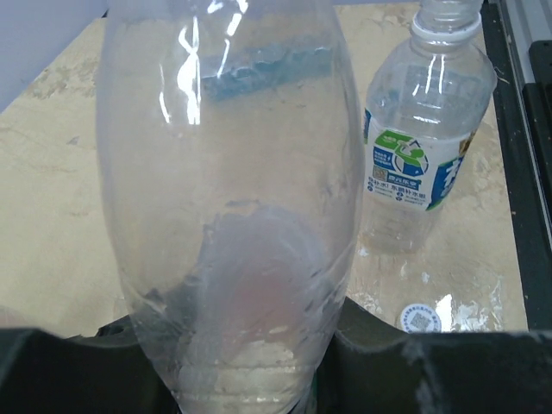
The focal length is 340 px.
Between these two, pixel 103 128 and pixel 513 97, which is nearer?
pixel 513 97

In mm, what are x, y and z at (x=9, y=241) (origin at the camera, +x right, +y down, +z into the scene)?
(-303, 36, 371)

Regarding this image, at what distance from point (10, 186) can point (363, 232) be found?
43.9 centimetres

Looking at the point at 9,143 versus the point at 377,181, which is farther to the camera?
the point at 9,143

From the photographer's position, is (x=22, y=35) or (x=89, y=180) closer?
(x=89, y=180)

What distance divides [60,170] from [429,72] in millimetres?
442

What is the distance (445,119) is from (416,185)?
0.166 feet

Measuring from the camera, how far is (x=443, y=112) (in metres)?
0.175

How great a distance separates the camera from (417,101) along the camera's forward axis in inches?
7.00

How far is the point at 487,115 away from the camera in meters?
0.366

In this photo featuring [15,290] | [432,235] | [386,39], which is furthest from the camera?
[386,39]

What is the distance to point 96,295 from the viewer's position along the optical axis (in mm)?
315

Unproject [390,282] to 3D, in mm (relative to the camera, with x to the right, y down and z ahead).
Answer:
(90, 61, 279)

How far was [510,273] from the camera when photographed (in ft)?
0.878

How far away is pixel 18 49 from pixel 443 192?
2.238 feet

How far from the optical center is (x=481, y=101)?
0.176m

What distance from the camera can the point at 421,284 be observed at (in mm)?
274

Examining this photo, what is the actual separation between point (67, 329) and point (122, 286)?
59 millimetres

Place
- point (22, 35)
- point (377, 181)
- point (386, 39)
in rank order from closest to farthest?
1. point (377, 181)
2. point (386, 39)
3. point (22, 35)

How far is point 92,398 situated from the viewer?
1.81 inches

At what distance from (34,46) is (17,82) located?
7.5cm

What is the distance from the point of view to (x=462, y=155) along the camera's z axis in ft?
0.642

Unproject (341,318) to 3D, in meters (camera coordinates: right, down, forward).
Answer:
(0.015, 0.026, 0.081)
